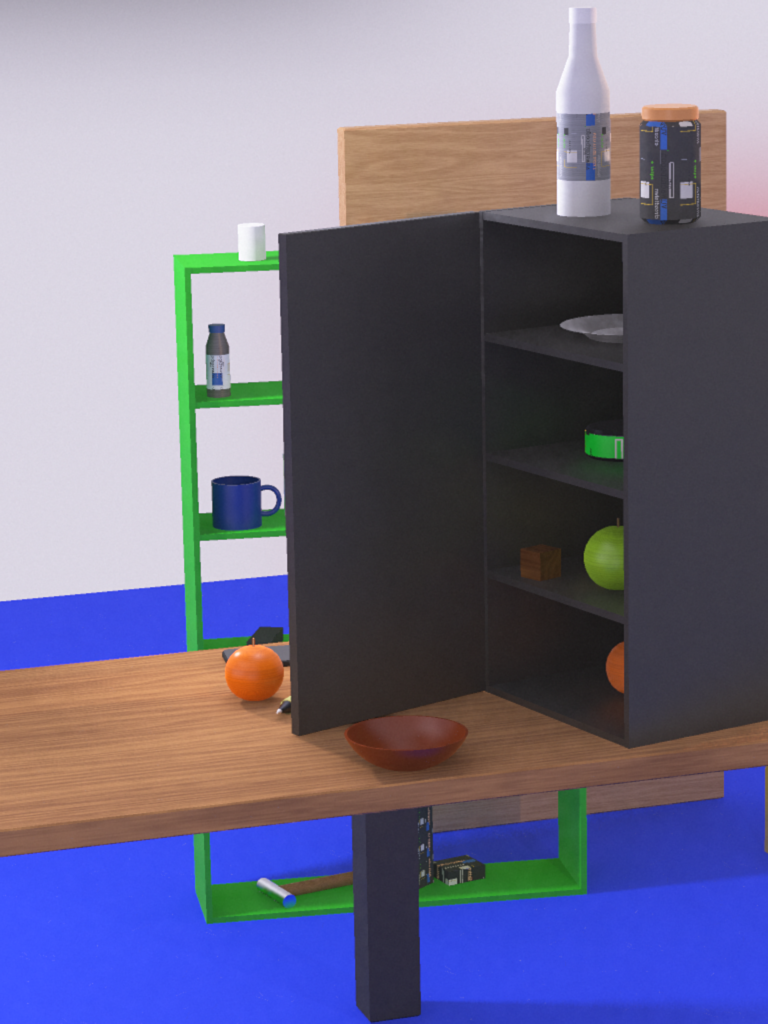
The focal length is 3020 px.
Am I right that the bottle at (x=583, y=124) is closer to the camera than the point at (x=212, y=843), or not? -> yes
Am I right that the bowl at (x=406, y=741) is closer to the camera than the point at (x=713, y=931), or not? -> yes
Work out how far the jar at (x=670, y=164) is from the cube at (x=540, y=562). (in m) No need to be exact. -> 0.5 m
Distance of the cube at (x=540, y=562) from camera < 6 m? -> yes
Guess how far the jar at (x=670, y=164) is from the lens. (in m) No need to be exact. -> 3.3 m
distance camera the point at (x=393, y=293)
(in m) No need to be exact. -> 3.4 m
